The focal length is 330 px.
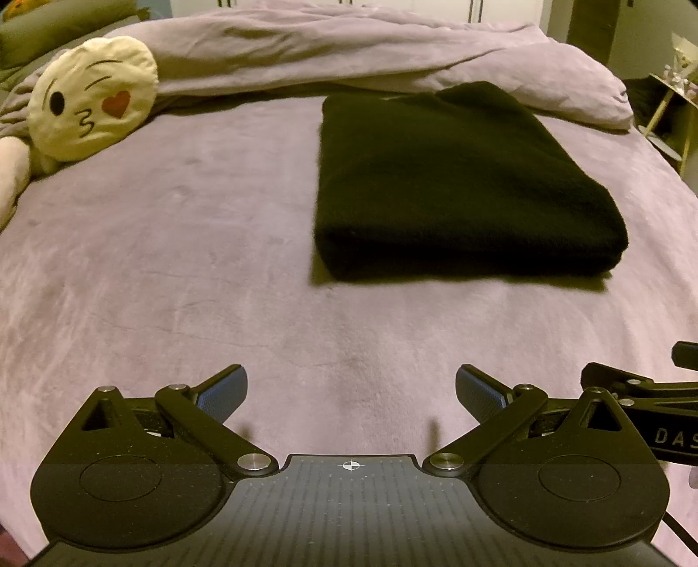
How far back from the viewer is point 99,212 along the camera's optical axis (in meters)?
0.32

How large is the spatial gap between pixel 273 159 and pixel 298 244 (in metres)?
0.17

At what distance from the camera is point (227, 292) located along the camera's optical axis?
0.24m

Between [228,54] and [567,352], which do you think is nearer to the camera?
[567,352]

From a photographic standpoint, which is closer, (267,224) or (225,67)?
(267,224)

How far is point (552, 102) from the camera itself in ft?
1.57

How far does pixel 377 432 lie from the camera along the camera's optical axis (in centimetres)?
17.0

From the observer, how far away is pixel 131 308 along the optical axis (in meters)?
0.22

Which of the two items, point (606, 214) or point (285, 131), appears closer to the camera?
point (606, 214)

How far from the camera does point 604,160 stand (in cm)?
37.7

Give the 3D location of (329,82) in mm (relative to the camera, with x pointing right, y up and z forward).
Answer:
(-37, 384, 522)

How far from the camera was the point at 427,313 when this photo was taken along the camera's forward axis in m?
0.22

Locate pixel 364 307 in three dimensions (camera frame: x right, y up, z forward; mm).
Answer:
(11, -13, 226)

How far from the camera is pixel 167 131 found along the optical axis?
47.0 cm

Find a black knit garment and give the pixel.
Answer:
[458, 183]

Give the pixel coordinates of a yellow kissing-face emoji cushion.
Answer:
(94, 98)

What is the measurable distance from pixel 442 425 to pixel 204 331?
16.7 cm

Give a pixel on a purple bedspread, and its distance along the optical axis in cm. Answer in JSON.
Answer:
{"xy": [175, 262], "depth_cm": 25.7}

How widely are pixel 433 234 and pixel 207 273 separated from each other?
17.9 centimetres

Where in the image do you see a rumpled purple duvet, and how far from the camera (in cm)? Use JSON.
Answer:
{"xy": [349, 48], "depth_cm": 48.2}

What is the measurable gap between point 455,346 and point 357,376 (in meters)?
0.07
